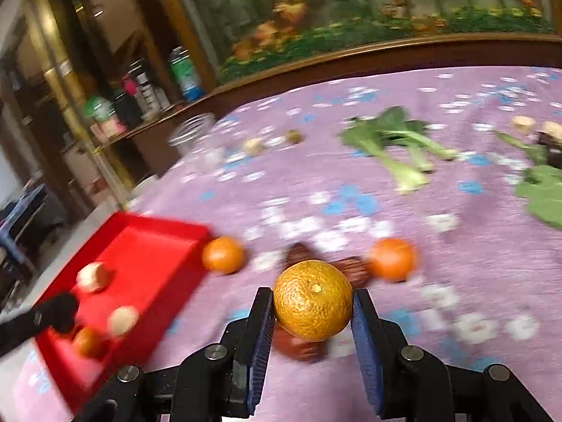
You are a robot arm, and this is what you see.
Without touching the camera, which way should the red cardboard tray seen at x=152, y=257 be moved sideways so that it's centred horizontally in the frame?
Right
In image coordinates, is the red cardboard tray seen at x=152, y=257 located right or left of the orange seen at x=312, y=294?
Left
Is the measured width of the orange seen at x=312, y=294 above 4.2 centimetres?
No
In camera depth, does carrying the orange seen at x=312, y=294 to the red cardboard tray seen at x=152, y=257 take it farther from the lens or closer to the lens?
Farther
